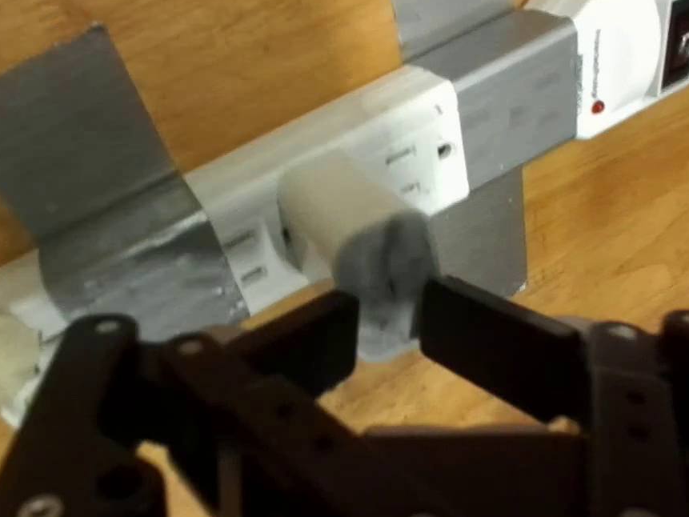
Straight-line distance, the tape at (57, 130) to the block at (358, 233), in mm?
Approx. 89 mm
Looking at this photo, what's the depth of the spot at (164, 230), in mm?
Approx. 160 mm
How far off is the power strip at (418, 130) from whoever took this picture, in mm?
Approx. 184 mm
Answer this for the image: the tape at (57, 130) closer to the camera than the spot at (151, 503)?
Nope
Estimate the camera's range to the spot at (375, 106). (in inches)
Approx. 7 in
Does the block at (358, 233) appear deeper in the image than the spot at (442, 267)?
Nope
